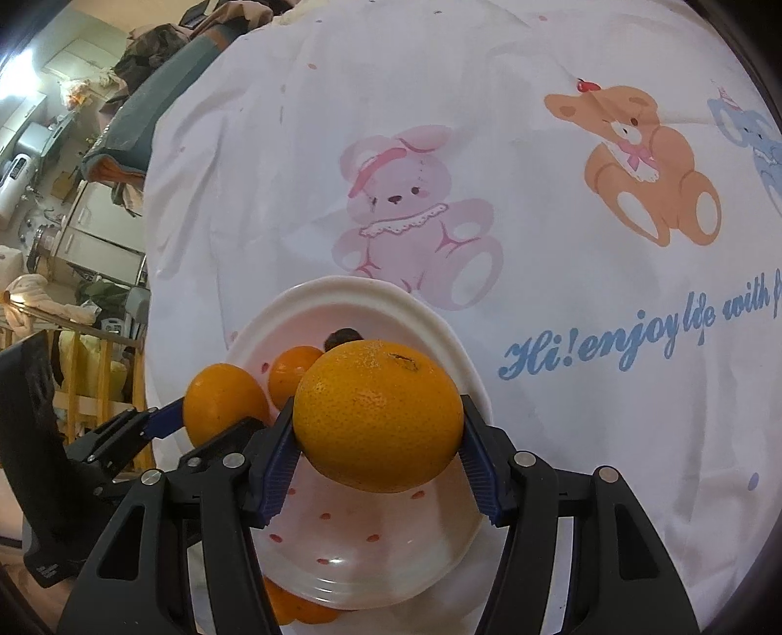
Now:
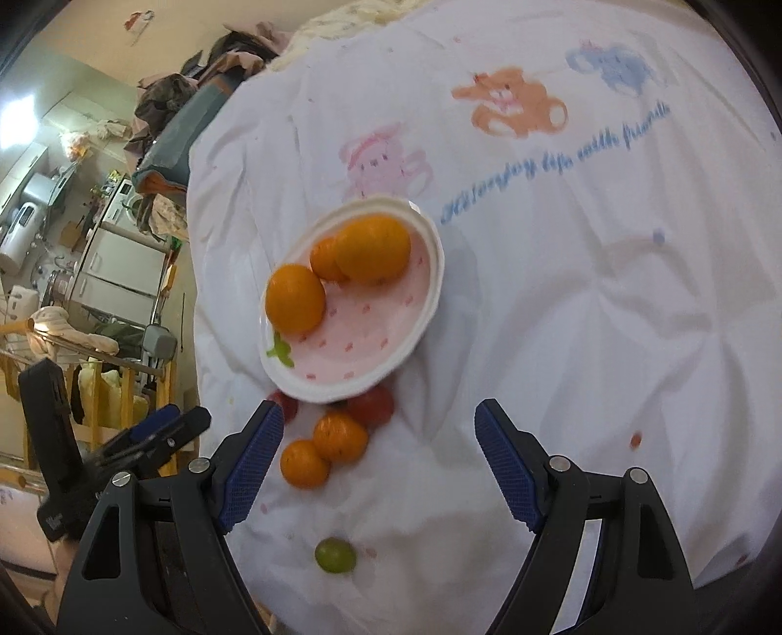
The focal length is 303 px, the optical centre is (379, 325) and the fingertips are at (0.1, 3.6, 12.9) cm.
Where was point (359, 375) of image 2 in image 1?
[337, 576]
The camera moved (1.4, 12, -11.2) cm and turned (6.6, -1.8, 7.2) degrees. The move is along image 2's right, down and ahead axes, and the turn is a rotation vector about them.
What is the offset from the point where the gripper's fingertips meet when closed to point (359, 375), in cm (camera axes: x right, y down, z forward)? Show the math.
Match in image 1: (337, 576)
Lens distortion: too large to triangulate
Depth by eye ≈ 22.5 cm
Right of the camera = (x − centre x) × depth ÷ focal length = (359 − 379) × 22.5 ÷ 303 = -1.5 cm
Down from the camera = (y − centre y) × depth ÷ focal length = (375 − 325) × 22.5 ÷ 303 = 3.7 cm
Offset = (right, down, depth) − fingertips = (-1.5, 3.7, 22.5) − (0.1, 3.6, 12.9) = (-1.6, 0.1, 9.6) cm
Between the fingers? no
